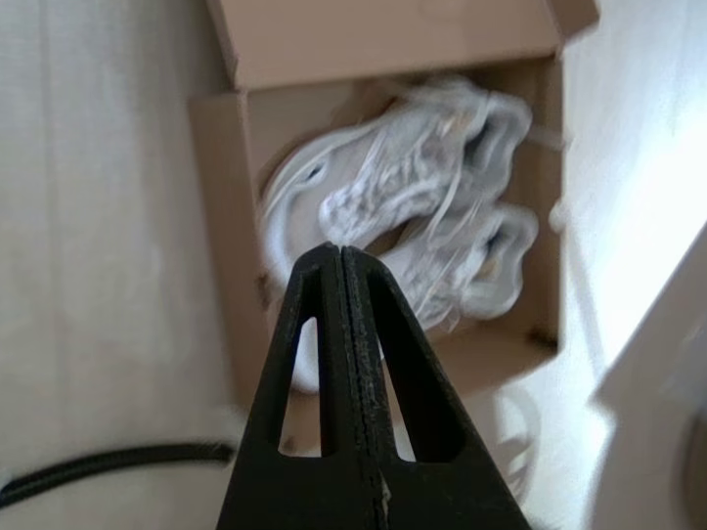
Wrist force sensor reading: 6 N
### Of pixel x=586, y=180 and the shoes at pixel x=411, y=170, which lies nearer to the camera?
The shoes at pixel x=411, y=170

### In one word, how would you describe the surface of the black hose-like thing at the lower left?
Ribbed

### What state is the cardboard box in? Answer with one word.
Open

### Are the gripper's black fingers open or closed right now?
The gripper is closed, with its fingers pressed together.

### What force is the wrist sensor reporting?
It reads 6 N.

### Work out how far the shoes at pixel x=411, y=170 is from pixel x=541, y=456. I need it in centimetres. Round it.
~53 cm

